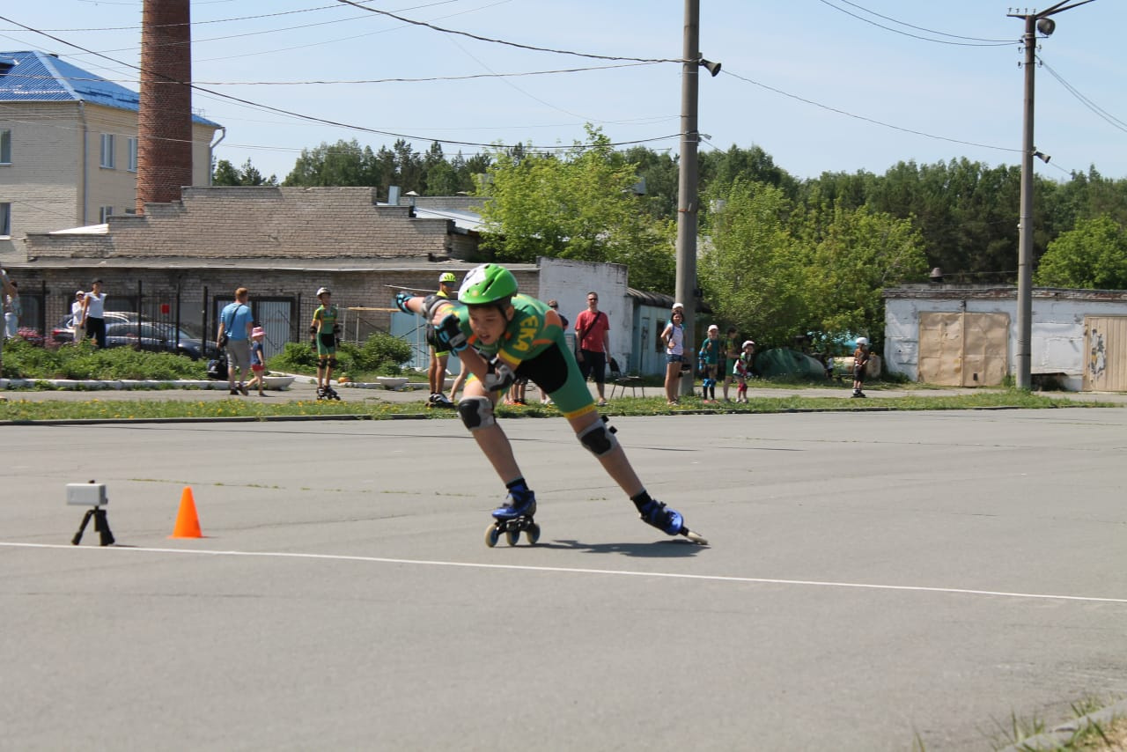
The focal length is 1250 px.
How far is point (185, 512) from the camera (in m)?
7.477
